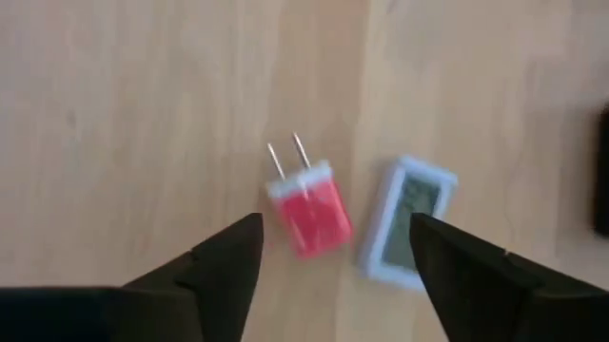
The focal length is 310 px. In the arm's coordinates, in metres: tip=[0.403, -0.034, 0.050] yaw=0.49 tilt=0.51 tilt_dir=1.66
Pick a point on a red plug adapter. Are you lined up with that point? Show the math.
Red plug adapter: pixel (312, 211)
Spot straight below the gripper: (320, 222)
Gap right in the image ≈ -0.003 m
Gap up in the image ≈ 0.004 m
Image right, in the arm's axes = (cos(yaw), sin(yaw)) = (cos(0.49), sin(0.49)) = (0.882, 0.471)
Image up, in the arm's axes = (-sin(yaw), cos(yaw)) = (-0.471, 0.882)
Move = gap right × image right + gap up × image up = -0.003 × (0.882, 0.471) + 0.004 × (-0.471, 0.882) = (-0.005, 0.002) m
Target = tip + move = (0.403, -0.034) + (-0.005, 0.002) = (0.398, -0.032) m
Length of the move = √((-0.005)² + 0.002²) = 0.005 m
Lined up (within 0.02 m)? 0.005 < 0.02, so yes
